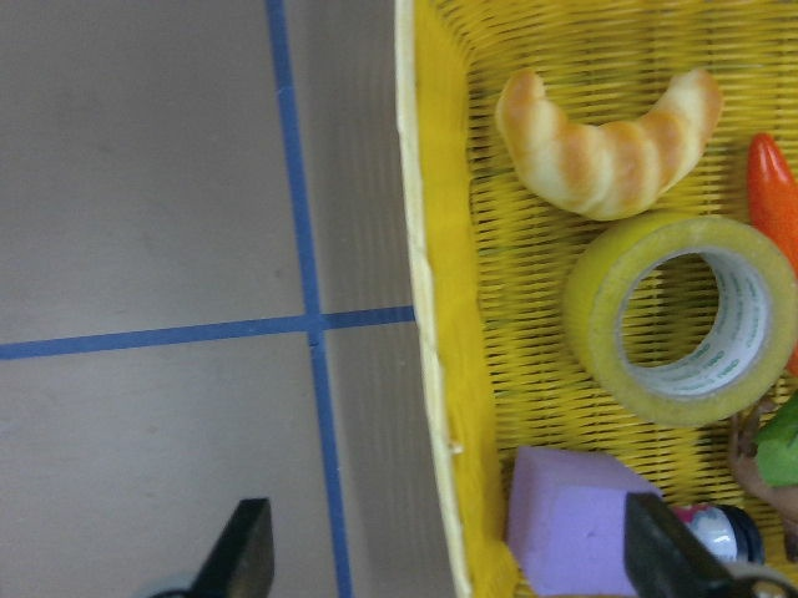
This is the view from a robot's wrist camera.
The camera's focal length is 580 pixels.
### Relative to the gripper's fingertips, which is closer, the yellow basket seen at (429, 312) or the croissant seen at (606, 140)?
The yellow basket

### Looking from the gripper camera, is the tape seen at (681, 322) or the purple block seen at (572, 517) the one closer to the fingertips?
The purple block

